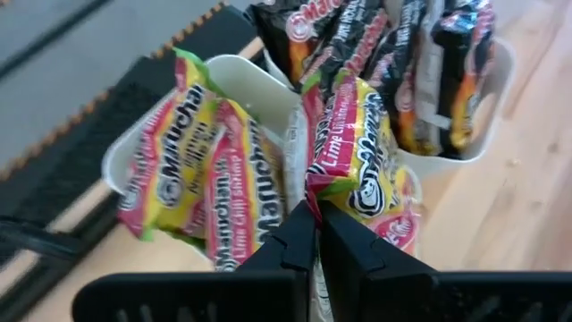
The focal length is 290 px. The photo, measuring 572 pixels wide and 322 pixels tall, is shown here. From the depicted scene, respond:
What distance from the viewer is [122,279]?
0.035 meters

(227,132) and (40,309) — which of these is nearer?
(227,132)

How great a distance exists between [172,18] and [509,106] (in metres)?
1.526

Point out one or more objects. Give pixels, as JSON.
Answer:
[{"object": "Lime Chili Shrimp packet", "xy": [357, 152]}]

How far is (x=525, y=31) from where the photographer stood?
37.9 centimetres

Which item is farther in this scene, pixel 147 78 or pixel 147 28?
pixel 147 28

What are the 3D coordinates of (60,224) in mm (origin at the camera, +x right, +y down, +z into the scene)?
(-199, 52, 250)

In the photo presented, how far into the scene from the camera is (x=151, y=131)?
0.621 feet

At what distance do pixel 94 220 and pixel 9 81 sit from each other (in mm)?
1517

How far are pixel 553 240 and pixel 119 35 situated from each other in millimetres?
1683

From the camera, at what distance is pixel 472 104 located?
21.2cm

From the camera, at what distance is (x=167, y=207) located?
18.1 centimetres

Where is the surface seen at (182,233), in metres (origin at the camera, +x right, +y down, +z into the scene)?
(-0.071, 0.046, 0.194)

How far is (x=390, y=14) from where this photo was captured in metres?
0.269

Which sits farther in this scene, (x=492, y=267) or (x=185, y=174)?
(x=492, y=267)

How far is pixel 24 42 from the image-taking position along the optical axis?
1335 mm

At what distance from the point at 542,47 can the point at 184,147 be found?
1.495 ft

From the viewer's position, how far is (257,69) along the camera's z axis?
0.238 metres
